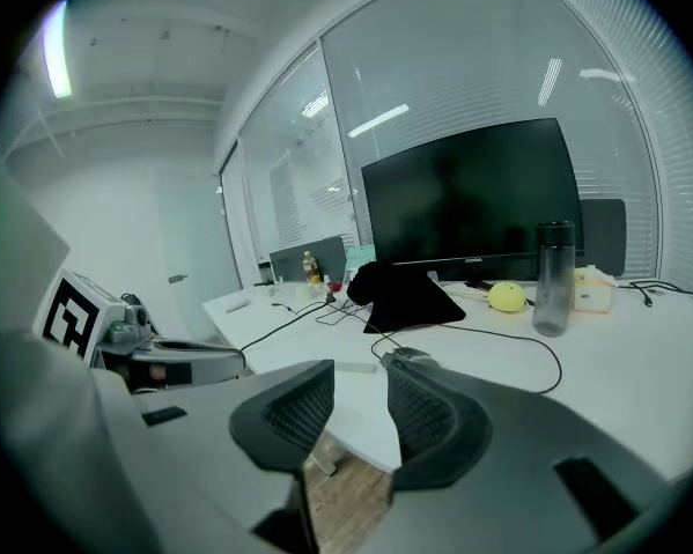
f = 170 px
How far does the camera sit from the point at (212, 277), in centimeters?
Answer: That's 200 cm.
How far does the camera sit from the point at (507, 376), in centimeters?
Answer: That's 17 cm.
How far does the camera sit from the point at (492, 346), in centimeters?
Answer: That's 23 cm.
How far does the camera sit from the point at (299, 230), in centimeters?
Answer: That's 113 cm.
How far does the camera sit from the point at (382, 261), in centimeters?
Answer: That's 58 cm.
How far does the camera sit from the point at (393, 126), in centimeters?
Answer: That's 57 cm.
